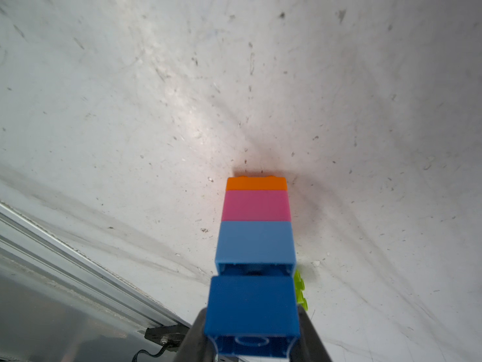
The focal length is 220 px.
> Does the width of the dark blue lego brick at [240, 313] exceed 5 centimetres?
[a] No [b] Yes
[a]
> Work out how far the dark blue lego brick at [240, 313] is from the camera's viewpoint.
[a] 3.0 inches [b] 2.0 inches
[a]
